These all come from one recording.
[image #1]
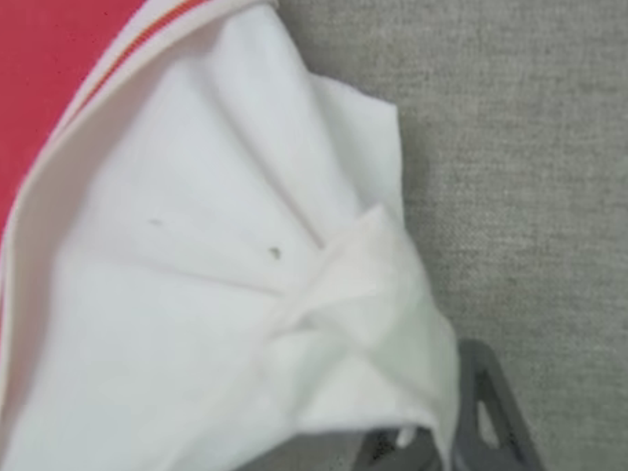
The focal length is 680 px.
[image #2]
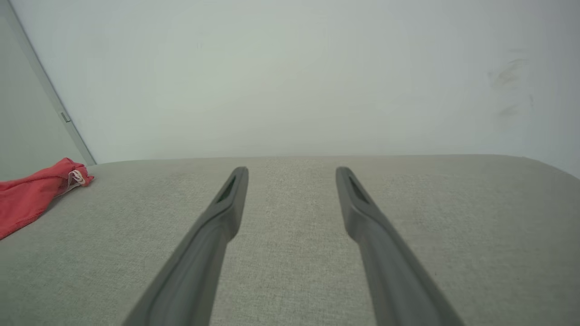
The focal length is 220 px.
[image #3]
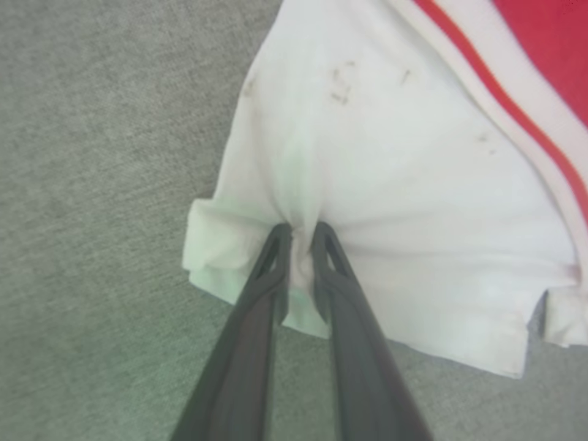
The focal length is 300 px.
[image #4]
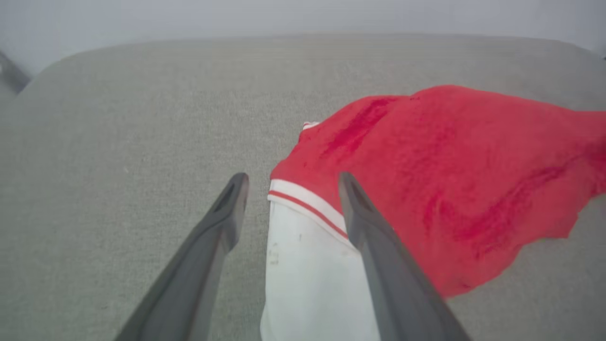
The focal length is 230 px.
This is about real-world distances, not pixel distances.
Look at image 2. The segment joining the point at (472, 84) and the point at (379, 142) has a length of 24.6 cm.
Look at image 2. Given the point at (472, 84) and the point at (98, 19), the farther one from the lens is the point at (98, 19).
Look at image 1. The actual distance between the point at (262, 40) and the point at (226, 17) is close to 1.1 cm.
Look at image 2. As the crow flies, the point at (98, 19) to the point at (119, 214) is 62.9 cm.
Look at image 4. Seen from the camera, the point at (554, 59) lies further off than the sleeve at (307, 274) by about 24.5 cm.
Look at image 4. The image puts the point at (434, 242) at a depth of 16.6 cm.
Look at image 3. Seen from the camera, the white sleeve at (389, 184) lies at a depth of 9.4 cm.
